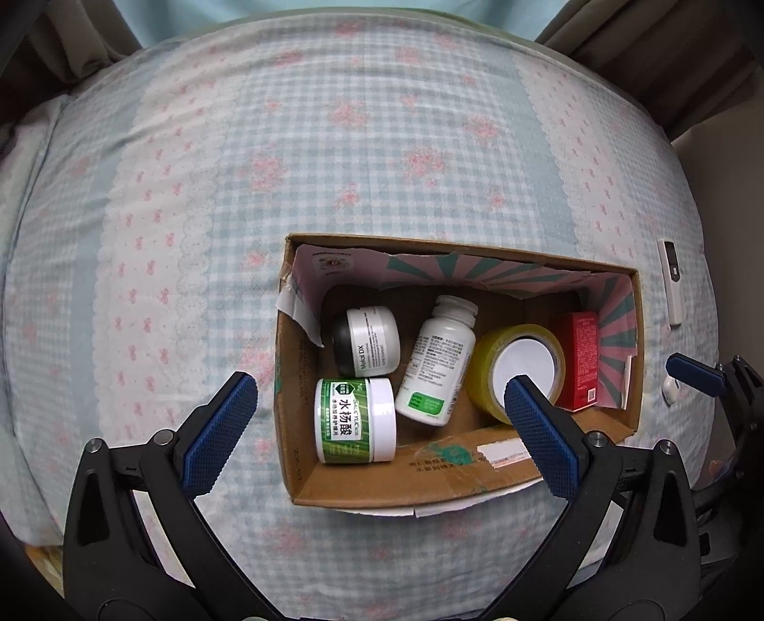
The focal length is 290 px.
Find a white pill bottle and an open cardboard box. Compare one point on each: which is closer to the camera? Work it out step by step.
White pill bottle: pixel (436, 363), depth: about 22.0 cm
Open cardboard box: pixel (429, 492), depth: about 16.2 cm
Comparison: 16.2 < 22.0
Closer: open cardboard box
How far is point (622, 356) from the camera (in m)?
0.216
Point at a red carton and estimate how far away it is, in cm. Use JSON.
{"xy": [580, 358], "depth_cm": 24.2}
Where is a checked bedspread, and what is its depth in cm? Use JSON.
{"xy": [334, 166], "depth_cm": 28.3}
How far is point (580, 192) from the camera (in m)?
0.323
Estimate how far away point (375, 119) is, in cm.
29.9
